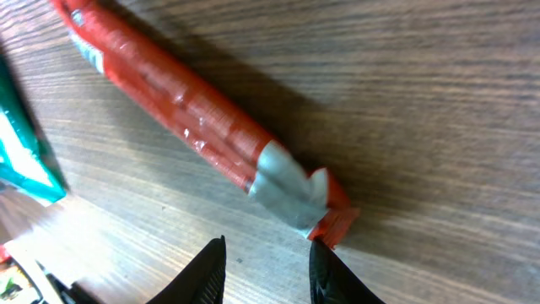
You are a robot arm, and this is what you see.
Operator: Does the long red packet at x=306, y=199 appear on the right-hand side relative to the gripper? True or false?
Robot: true
